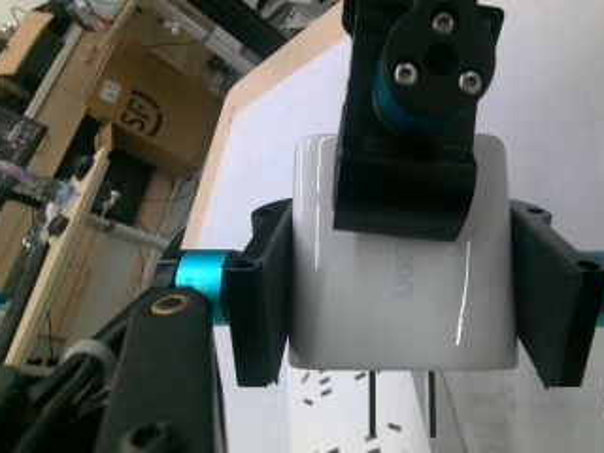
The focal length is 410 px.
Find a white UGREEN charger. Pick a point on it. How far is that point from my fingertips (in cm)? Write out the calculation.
Where the fingertips would meet: at (395, 253), depth ≈ 11.4 cm
White UGREEN charger: at (402, 301), depth ≈ 8.6 cm
Ahead = object depth - fingertip depth = 8.6 - 11.4 = -2.8 cm
Right of the fingertips ≈ -0.1 cm
Down from the fingertips ≈ 0.8 cm
Total distance = √(ahead² + right² + down²) = √((-2.8)² + (-0.1)² + 0.8²) = 2.9 cm
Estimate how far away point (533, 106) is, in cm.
24.1
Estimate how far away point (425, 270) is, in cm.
8.7
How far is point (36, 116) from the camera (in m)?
2.21
